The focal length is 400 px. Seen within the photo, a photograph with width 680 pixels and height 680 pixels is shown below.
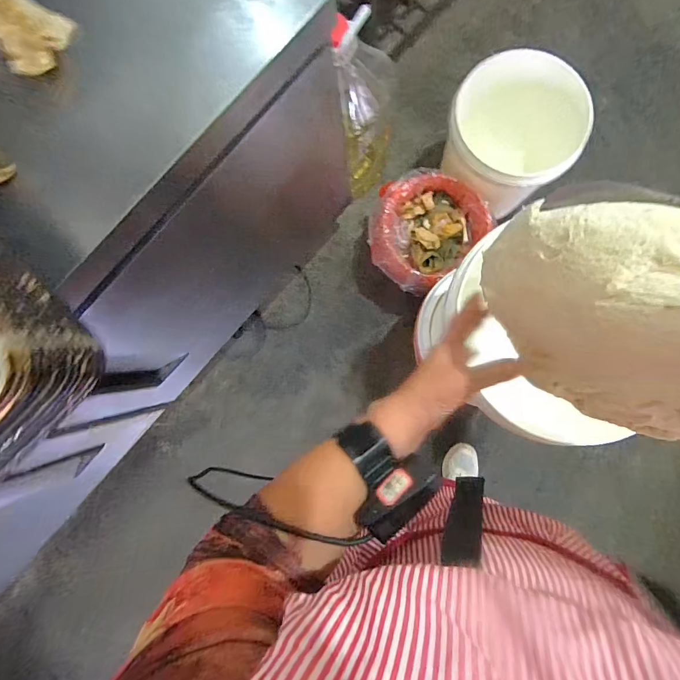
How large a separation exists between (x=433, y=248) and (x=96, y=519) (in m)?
1.354

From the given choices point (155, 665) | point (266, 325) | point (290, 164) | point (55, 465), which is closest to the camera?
point (155, 665)

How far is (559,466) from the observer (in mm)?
1186

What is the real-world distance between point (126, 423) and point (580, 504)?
1.257m

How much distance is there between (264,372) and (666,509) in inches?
50.33

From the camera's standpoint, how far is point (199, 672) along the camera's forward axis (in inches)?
8.42

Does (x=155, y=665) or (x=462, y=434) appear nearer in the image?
(x=155, y=665)

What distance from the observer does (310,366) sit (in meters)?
1.256

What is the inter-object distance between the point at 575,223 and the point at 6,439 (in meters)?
0.486

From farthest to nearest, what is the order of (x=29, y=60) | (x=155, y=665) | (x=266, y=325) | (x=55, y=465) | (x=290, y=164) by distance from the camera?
1. (x=266, y=325)
2. (x=290, y=164)
3. (x=55, y=465)
4. (x=29, y=60)
5. (x=155, y=665)

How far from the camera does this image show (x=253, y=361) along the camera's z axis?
1234 millimetres

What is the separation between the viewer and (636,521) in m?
1.172

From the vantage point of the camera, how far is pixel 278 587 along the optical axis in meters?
0.293

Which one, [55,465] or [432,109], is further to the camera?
[432,109]

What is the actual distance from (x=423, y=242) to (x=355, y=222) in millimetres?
279

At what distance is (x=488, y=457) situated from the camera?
1237 mm

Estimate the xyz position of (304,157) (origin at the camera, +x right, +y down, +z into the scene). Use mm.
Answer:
(-99, -518, 1106)

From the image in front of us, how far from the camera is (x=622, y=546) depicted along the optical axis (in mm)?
1160

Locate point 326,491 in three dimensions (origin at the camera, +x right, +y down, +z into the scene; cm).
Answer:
(-1.0, 12.3, 33.4)

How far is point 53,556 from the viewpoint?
1301 millimetres

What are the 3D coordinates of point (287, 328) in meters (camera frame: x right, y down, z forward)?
(-0.160, -0.039, 1.231)

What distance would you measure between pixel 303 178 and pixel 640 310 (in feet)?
3.538

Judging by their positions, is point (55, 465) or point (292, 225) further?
point (292, 225)
